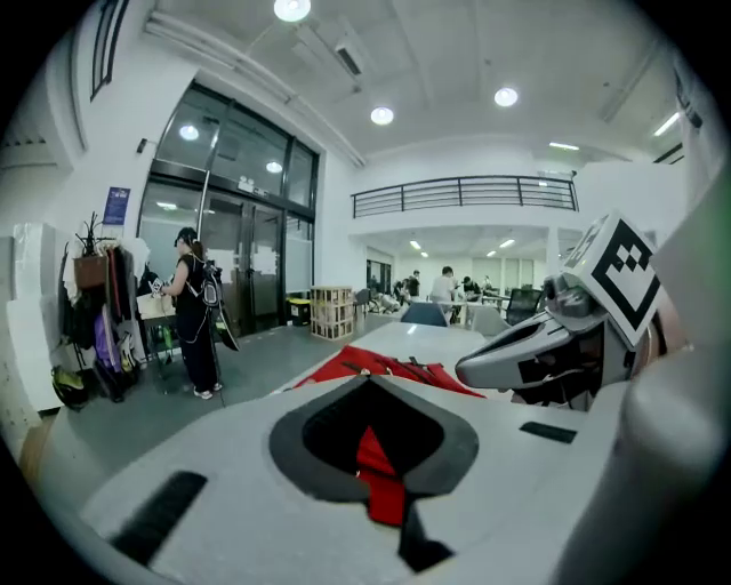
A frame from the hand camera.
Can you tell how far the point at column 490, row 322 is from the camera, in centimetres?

approx. 134.3 cm

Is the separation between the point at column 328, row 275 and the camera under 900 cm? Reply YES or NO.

YES

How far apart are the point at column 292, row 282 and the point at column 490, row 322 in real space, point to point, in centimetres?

approx. 346.7 cm

